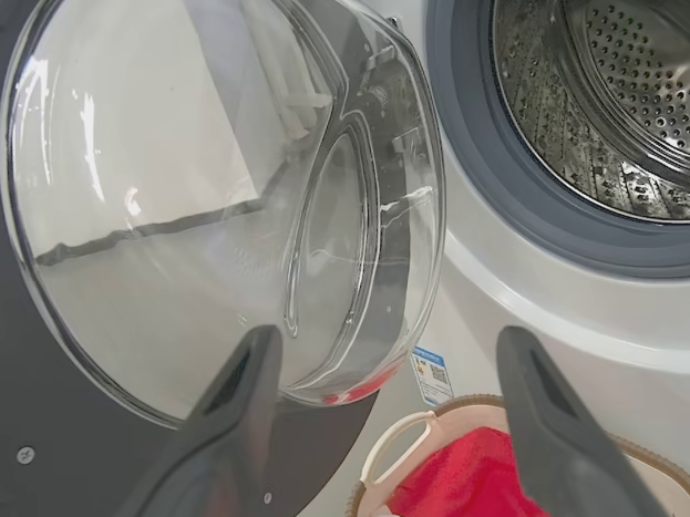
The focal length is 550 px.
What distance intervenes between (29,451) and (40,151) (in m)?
0.123

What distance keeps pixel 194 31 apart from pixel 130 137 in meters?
0.064

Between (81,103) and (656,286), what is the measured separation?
41.5cm

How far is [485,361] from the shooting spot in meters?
0.589

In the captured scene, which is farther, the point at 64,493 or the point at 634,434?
the point at 634,434

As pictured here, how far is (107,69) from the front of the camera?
240 millimetres

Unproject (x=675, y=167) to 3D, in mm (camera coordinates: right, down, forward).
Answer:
(403, -111, 639)

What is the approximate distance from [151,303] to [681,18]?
619mm

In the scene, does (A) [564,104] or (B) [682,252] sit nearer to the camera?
(B) [682,252]

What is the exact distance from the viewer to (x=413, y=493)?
513 millimetres

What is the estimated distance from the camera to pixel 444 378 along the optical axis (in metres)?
0.678

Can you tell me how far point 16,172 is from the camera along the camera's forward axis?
0.719ft

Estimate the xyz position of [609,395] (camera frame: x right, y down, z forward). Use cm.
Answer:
(24.0, 12.5, 48.3)

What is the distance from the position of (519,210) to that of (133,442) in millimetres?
358

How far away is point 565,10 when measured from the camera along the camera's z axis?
624mm

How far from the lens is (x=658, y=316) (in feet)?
1.406

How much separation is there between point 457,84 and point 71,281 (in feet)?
1.135

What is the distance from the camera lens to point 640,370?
1.453 feet

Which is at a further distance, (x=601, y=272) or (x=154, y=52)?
(x=601, y=272)

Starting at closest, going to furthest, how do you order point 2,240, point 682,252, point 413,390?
point 2,240, point 682,252, point 413,390

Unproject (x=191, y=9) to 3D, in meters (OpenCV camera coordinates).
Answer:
(-0.076, -0.123, 0.266)

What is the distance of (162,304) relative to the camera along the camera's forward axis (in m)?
0.268

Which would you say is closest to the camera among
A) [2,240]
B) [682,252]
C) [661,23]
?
[2,240]
